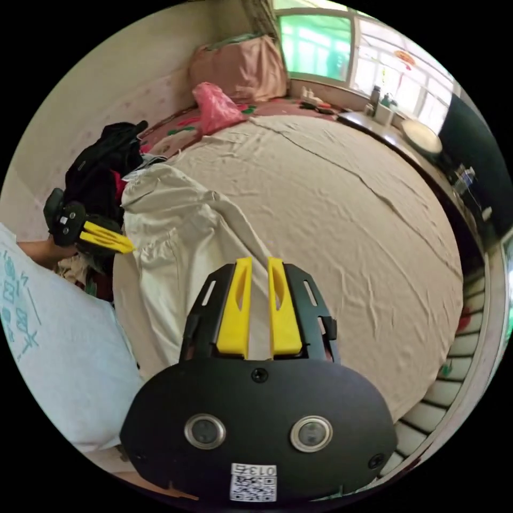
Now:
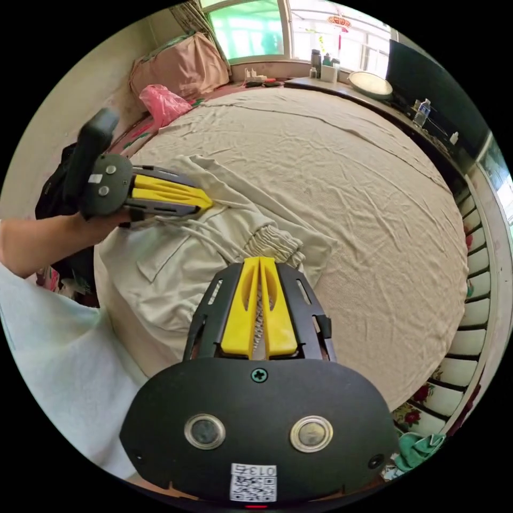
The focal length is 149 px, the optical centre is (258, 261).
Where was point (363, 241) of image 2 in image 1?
[344, 325]
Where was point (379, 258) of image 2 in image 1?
[352, 343]
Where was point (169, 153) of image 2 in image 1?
[205, 174]
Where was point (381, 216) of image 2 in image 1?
[372, 304]
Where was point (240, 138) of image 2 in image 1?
[274, 182]
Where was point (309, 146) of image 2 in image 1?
[336, 212]
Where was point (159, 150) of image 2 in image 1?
[196, 165]
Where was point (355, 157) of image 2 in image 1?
[376, 234]
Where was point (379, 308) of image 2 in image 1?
hidden
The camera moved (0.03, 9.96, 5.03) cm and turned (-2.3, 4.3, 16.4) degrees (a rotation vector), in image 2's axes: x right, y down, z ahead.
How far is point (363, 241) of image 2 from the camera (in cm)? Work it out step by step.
Same point in image 1: (344, 325)
Lens distortion: too large to triangulate
Depth by eye ≈ 21.4 cm
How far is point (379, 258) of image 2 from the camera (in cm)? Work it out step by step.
Same point in image 1: (352, 343)
Lens distortion: too large to triangulate
Depth by eye ≈ 20.3 cm
